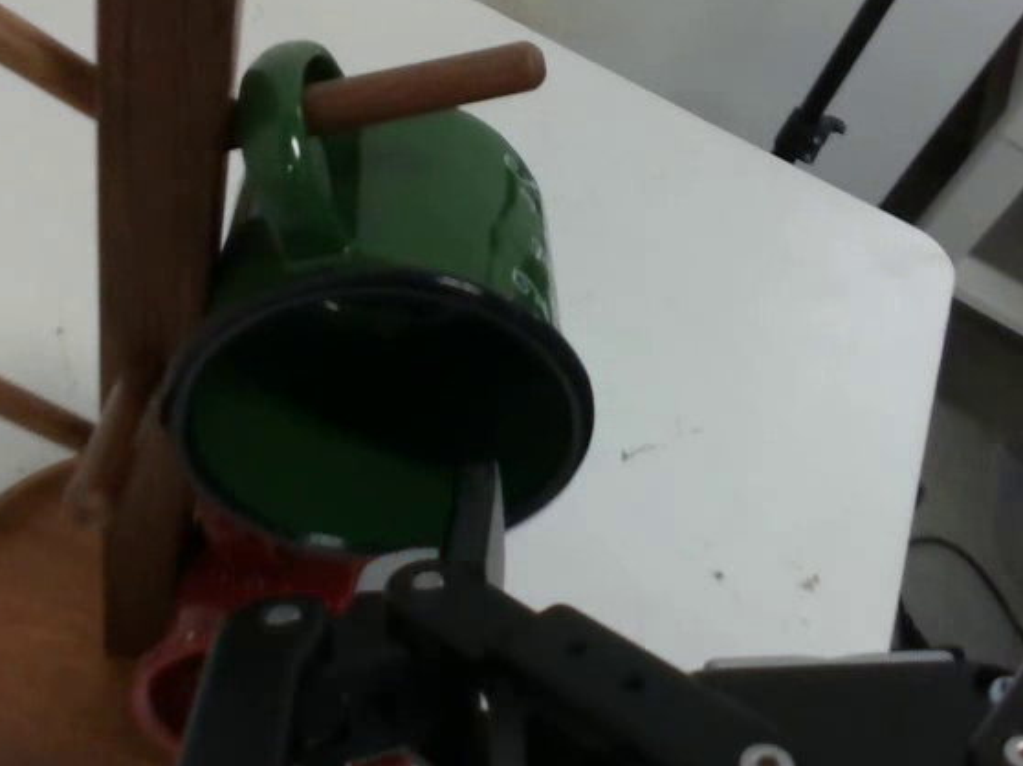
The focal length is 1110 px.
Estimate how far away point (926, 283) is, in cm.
65.5
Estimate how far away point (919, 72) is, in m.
1.121
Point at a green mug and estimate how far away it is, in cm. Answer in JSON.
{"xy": [380, 347], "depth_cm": 28.0}
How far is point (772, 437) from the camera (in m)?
0.545
